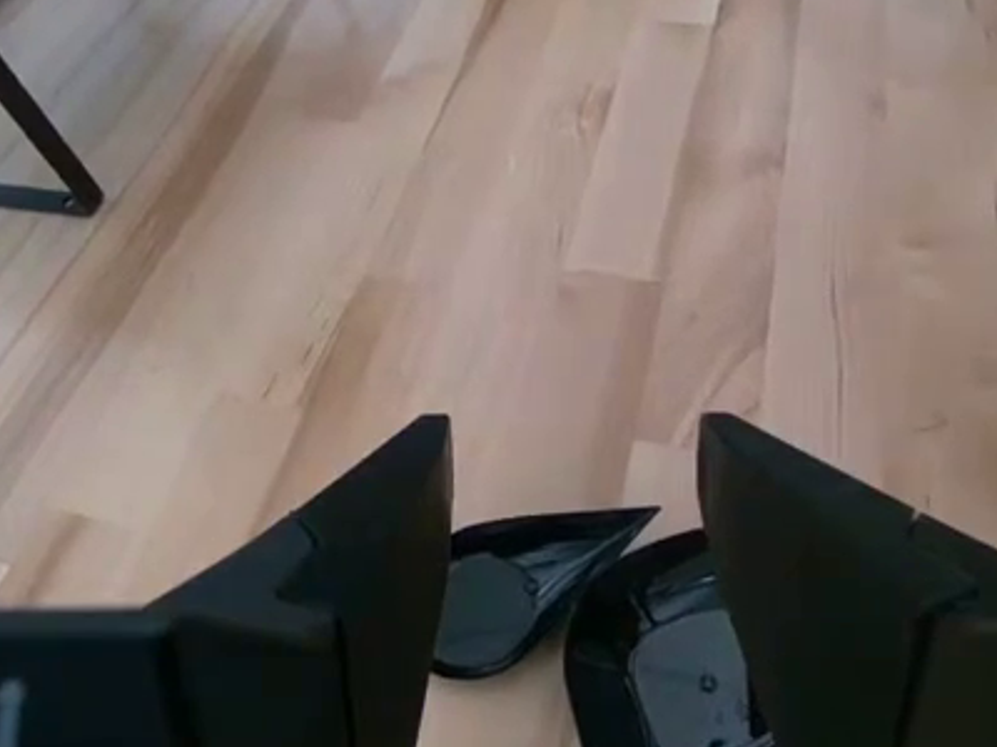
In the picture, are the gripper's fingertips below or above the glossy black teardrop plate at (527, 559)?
above
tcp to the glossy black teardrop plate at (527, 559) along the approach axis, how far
~0.145 metres
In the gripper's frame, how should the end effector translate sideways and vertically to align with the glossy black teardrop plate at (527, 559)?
0.004 metres left, 0.124 metres down
